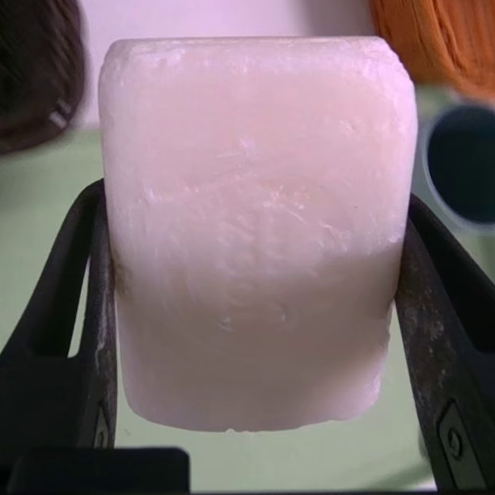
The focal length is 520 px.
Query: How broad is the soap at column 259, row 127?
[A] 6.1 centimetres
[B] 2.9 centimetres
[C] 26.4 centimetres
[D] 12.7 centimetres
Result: A
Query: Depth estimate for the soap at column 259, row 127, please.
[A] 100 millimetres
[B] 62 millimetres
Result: A
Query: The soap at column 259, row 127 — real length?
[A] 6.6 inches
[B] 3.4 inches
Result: B
